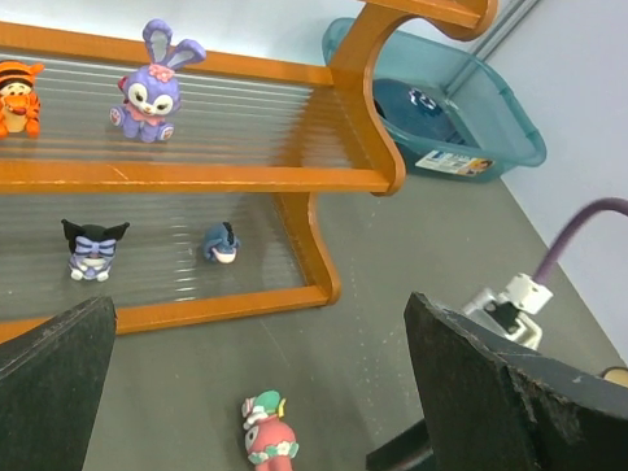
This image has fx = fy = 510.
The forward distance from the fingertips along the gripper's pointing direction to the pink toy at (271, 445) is 4.9 centimetres.
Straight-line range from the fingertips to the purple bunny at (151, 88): 21.2 centimetres.
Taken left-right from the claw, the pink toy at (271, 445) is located 1.2 centimetres right.
